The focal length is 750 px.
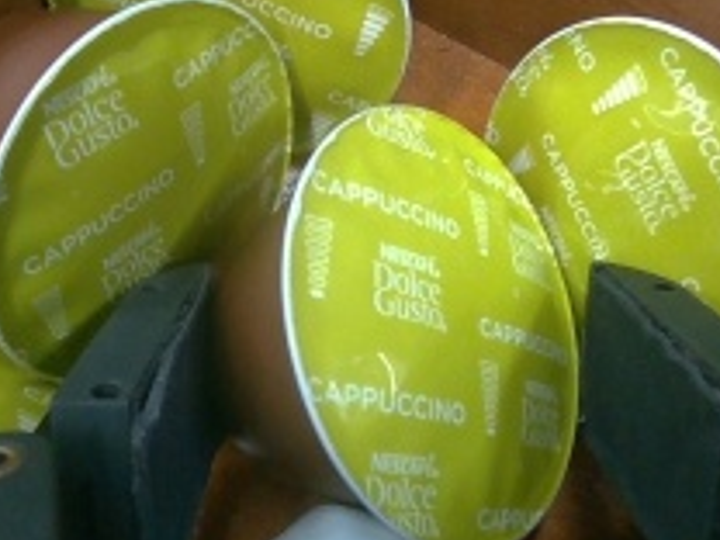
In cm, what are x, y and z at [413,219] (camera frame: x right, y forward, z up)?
(0.6, 8.2, 0.5)

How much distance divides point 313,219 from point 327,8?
0.127ft

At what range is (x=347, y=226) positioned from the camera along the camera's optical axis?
0.078m

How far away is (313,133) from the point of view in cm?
11.9

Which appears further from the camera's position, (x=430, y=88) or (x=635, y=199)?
(x=430, y=88)

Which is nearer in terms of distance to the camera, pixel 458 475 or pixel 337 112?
pixel 458 475

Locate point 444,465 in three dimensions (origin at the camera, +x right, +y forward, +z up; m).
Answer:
(0.009, 0.083, -0.021)

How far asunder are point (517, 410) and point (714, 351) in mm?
22

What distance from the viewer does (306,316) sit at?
0.240ft

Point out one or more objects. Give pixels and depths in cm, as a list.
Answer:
- straddled pod (427, 327): 8.6 cm

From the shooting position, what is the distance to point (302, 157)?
12.0 centimetres

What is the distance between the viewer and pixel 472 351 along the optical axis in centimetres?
8.9

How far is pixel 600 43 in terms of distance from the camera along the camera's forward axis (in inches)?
3.77

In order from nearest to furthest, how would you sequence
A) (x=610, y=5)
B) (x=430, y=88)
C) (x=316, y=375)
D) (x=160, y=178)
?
1. (x=316, y=375)
2. (x=160, y=178)
3. (x=610, y=5)
4. (x=430, y=88)

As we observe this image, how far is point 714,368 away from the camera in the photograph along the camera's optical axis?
67 mm

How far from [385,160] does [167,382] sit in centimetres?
3.4

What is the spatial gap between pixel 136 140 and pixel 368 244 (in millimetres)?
31

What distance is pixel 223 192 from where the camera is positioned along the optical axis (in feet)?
0.340
